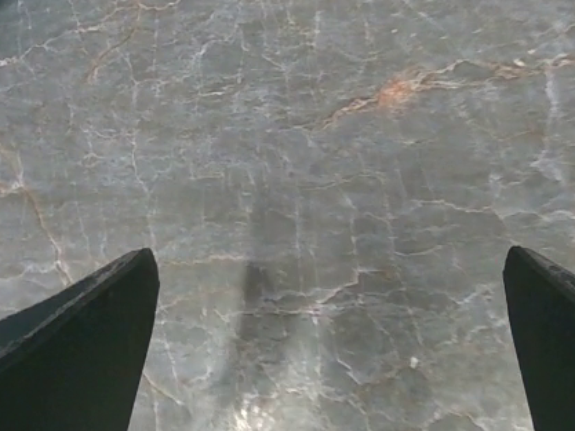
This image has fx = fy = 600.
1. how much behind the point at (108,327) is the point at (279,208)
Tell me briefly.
Around 0.116 m deeper.
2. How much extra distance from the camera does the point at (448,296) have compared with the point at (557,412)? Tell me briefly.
That's about 0.109 m.
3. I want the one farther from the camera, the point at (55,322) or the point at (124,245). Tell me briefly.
My answer is the point at (124,245).
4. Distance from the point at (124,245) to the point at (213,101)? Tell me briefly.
Somewhere around 0.067 m.
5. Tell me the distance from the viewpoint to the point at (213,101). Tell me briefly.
That's 0.243 m.
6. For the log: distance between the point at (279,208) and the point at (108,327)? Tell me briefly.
Estimated: 0.122 m.
